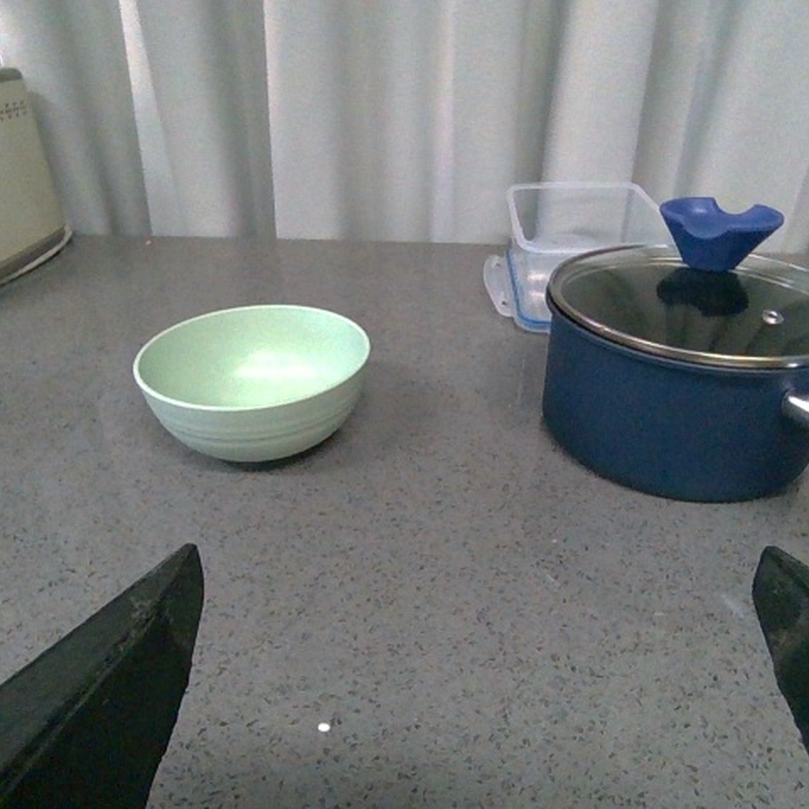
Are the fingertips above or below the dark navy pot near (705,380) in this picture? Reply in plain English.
The fingertips appear below the dark navy pot near (705,380) in the picture.

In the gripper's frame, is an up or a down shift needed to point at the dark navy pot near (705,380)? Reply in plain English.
In the gripper frame, pointing straight at the dark navy pot near (705,380) requires the gripper to move down.

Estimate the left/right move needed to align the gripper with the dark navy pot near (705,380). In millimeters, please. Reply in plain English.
Taken left-right from the claw, the dark navy pot near (705,380) is located 131 mm right.

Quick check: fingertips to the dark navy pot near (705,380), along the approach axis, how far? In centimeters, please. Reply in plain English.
The approach-axis offset between the TCP and the dark navy pot near (705,380) is 20.8 cm.

